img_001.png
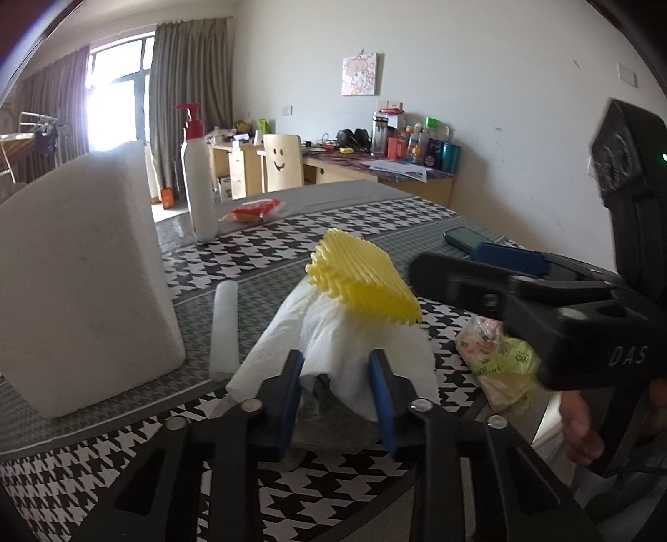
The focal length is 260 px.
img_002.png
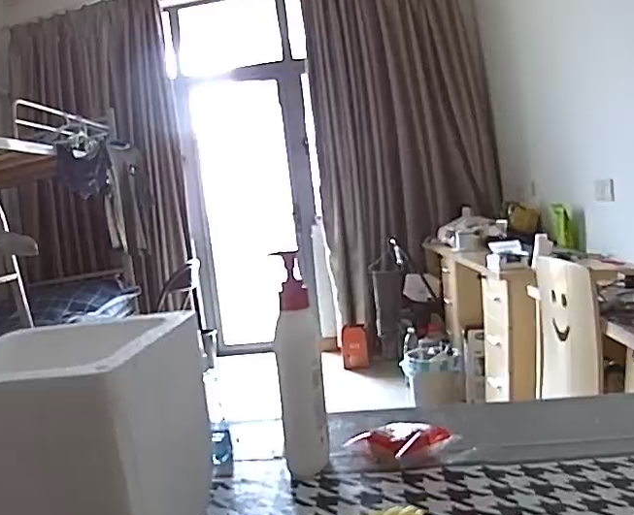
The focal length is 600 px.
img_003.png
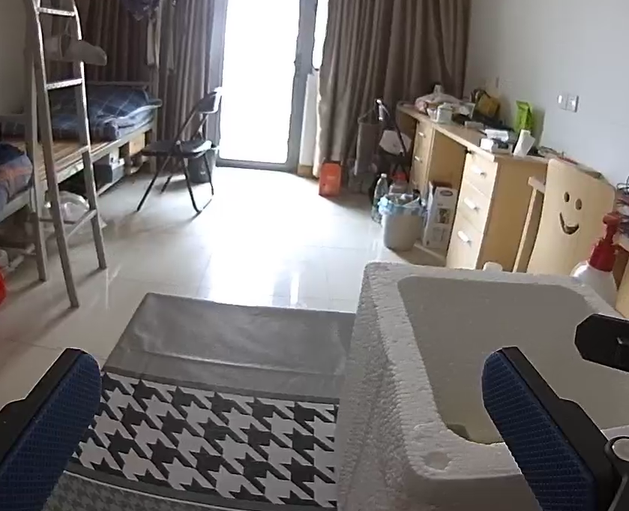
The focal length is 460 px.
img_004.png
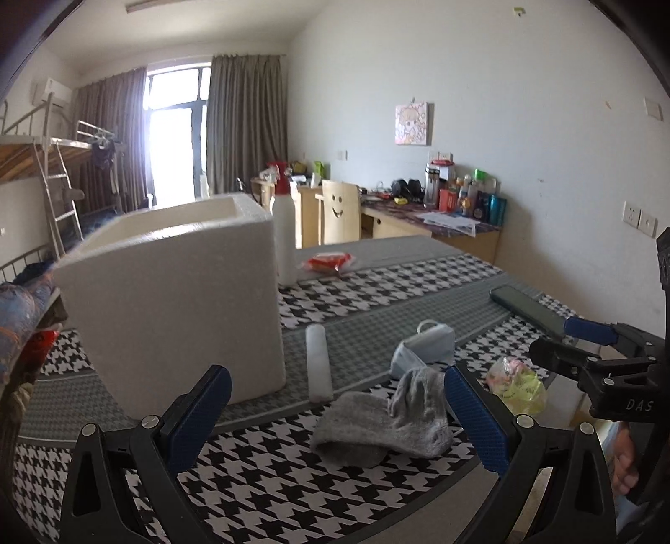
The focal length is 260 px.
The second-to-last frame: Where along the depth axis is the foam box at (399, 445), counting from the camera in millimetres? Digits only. 166
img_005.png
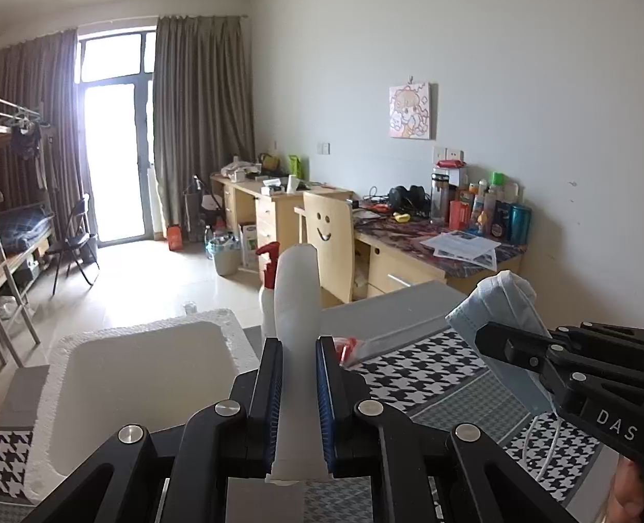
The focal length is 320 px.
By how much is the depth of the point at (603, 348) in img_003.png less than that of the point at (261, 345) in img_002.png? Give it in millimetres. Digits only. 4045
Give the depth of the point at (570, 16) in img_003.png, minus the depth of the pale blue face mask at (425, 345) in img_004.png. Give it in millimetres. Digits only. 1691
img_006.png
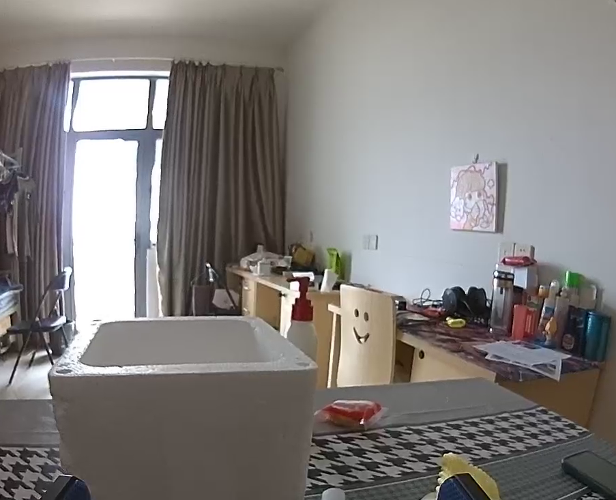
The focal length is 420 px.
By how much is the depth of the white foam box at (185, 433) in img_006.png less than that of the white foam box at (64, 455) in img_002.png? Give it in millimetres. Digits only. 61
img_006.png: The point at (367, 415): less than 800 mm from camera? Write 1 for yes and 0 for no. 1
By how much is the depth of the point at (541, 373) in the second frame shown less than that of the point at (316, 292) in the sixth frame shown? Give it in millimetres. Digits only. 533
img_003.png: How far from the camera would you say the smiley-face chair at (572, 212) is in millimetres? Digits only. 1182
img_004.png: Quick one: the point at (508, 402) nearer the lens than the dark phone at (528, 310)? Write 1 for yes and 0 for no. 1
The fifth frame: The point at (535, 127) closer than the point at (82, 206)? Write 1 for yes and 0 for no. 1
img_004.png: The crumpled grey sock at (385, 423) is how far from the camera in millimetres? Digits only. 196
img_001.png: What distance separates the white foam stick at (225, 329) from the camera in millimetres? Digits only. 189
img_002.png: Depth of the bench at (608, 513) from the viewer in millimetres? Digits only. 379
